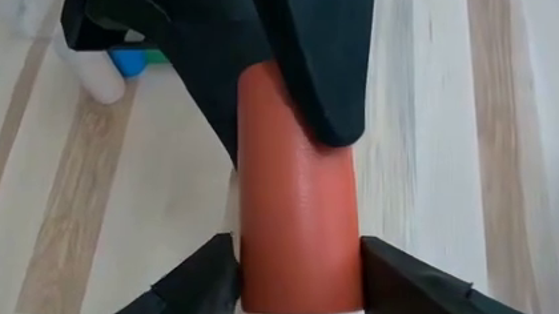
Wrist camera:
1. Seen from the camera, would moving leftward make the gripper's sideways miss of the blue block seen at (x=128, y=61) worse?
No.
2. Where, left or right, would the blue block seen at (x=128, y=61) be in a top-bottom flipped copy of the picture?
Left.
